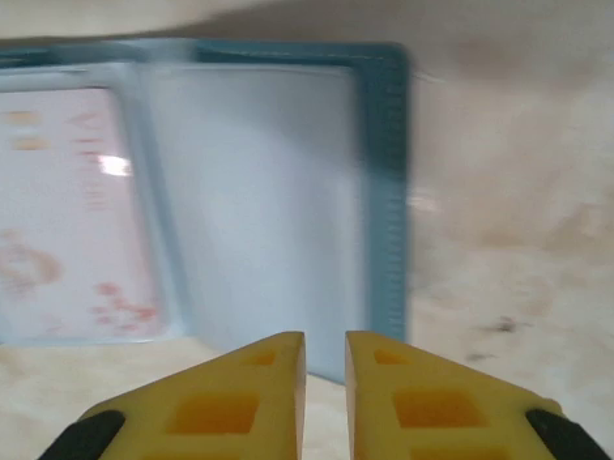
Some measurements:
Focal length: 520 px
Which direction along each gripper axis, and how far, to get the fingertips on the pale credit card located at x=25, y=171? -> 0.086 metres left; 0.005 metres up; 0.063 metres forward.
